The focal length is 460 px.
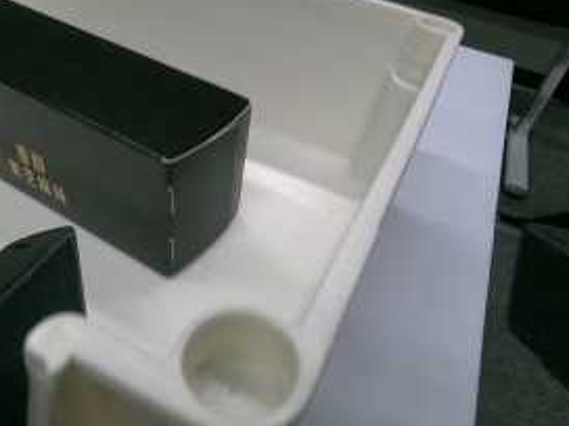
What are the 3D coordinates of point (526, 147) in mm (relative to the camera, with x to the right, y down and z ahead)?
(919, -252, 1787)

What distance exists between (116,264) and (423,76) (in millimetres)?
145

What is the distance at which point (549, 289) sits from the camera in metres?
0.08

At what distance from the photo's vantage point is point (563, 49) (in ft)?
5.33

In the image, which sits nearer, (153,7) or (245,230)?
(245,230)

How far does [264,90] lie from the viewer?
0.776ft

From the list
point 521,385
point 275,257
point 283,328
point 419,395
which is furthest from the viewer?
point 521,385

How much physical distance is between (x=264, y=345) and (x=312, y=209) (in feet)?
0.48

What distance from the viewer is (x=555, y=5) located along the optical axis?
1.68 meters

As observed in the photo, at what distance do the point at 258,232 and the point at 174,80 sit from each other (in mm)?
71

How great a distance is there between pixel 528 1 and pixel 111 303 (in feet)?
6.57

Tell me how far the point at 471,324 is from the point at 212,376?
0.14 metres

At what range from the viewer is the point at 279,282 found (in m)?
0.18

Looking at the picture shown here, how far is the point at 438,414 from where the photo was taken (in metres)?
0.15

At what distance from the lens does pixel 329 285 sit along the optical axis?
0.07 meters

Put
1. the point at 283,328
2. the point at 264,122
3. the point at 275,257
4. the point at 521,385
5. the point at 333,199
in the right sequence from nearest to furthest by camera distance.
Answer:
1. the point at 283,328
2. the point at 275,257
3. the point at 333,199
4. the point at 264,122
5. the point at 521,385

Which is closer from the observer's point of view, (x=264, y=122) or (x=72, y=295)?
(x=72, y=295)

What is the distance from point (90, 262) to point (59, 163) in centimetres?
3.8

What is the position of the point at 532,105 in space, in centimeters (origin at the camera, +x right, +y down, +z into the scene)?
(93.9, -41.1, 177.8)

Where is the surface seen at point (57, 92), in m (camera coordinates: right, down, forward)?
(-0.075, -0.040, 0.144)

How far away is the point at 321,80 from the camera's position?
0.730 ft

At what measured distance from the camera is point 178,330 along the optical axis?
153 millimetres

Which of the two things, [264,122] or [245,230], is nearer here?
[245,230]
